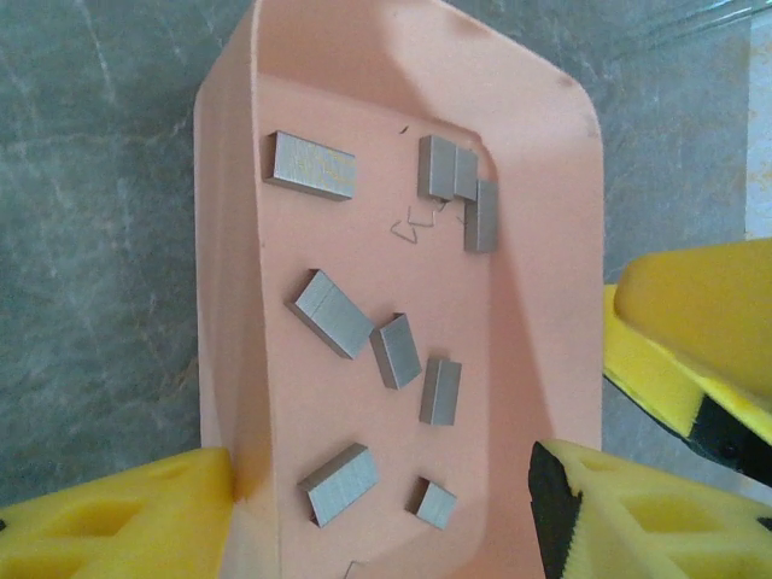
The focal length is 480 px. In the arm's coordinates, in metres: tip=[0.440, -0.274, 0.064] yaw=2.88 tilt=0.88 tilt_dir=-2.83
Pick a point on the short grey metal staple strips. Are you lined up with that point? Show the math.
Short grey metal staple strips: at (332, 311)
Spot straight below the gripper: (269, 422)
Offset right in the image: about 0.017 m
Offset up in the image: about 0.029 m
Image right, in the arm's axes = (cos(yaw), sin(yaw)) = (cos(2.88), sin(2.88)) = (-0.966, 0.259)
Image up, in the arm's axes = (-sin(yaw), cos(yaw)) = (-0.259, -0.966)
Move = offset right * image right + offset up * image up = 0.017 * (-0.966, 0.259) + 0.029 * (-0.259, -0.966) = (-0.024, -0.024) m
Target = tip + move = (0.440, -0.274) + (-0.024, -0.024) = (0.416, -0.298) m
Distance to move = sqrt((-0.024)^2 + (-0.024)^2) = 0.034 m
Lined up (within 0.02 m)? 0.034 >= 0.02, so no
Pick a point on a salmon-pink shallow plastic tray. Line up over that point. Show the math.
Salmon-pink shallow plastic tray: at (543, 181)
Spot straight below the gripper: (269, 422)
Offset right in the image: about 0.097 m
Offset up in the image: about 0.072 m
Image right, in the arm's axes = (cos(yaw), sin(yaw)) = (cos(2.88), sin(2.88)) = (-0.966, 0.259)
Image up, in the arm's axes = (-sin(yaw), cos(yaw)) = (-0.259, -0.966)
Move = offset right * image right + offset up * image up = 0.097 * (-0.966, 0.259) + 0.072 * (-0.259, -0.966) = (-0.112, -0.044) m
Target = tip + move = (0.440, -0.274) + (-0.112, -0.044) = (0.328, -0.318) m
Distance to move = sqrt((-0.112)^2 + (-0.044)^2) = 0.120 m
Already lined up (within 0.02 m)? 0.120 >= 0.02, so no
